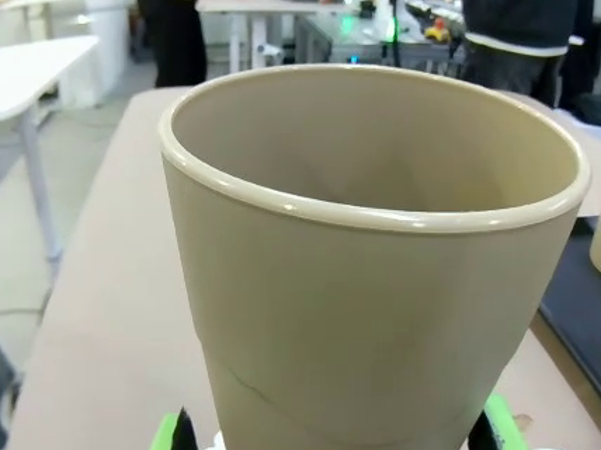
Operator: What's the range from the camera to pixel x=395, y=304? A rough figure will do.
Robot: Somewhere near 7 cm.
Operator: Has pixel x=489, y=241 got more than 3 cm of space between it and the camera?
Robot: Yep
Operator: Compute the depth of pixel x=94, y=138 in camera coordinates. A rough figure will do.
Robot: Depth: 290 cm.
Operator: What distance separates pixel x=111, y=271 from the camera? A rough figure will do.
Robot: That's 31 cm.
